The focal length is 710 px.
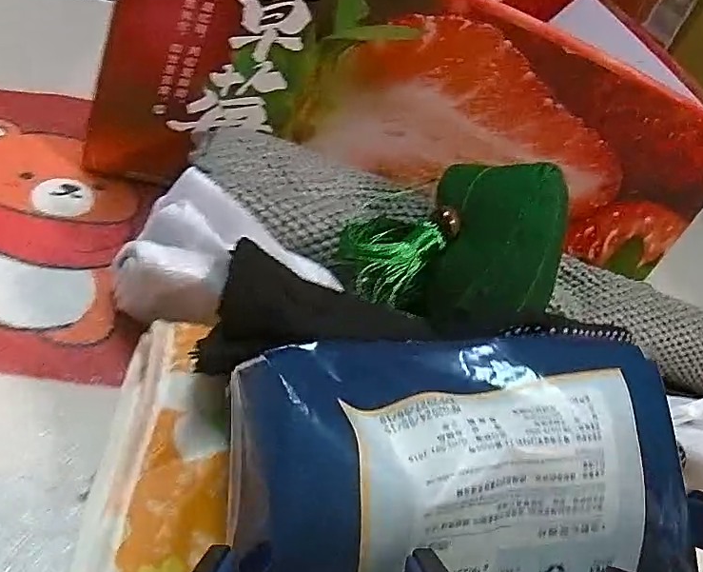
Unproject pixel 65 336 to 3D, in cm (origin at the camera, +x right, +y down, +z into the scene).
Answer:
(-9.7, 1.5, 22.8)

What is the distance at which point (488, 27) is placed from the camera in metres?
0.270

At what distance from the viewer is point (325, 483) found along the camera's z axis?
144mm

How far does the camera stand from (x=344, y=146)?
302 mm

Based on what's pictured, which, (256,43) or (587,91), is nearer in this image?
(256,43)

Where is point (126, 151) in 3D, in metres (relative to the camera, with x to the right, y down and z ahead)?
(-0.095, -0.059, 0.290)

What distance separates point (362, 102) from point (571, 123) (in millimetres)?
94

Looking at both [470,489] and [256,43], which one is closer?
[470,489]

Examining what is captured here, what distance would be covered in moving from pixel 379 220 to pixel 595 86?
11.9cm

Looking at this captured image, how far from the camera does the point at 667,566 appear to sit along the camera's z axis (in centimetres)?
16.9

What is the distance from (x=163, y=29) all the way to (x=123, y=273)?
0.325ft

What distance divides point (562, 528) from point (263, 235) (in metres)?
0.135

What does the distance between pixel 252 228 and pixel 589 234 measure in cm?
19.4

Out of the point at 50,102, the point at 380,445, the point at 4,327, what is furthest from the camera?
the point at 50,102

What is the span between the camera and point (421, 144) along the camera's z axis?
1.003 ft

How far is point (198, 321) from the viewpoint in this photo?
23.2cm

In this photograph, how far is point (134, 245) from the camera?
0.226 m

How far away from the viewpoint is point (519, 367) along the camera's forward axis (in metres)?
0.178

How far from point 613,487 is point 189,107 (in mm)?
213

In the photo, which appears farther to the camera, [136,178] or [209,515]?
[136,178]

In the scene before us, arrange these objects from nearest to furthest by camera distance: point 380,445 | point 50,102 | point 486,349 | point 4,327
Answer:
point 380,445
point 486,349
point 4,327
point 50,102

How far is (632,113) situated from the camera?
302 mm

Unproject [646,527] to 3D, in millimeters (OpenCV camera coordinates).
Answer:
(79, 62, 169)
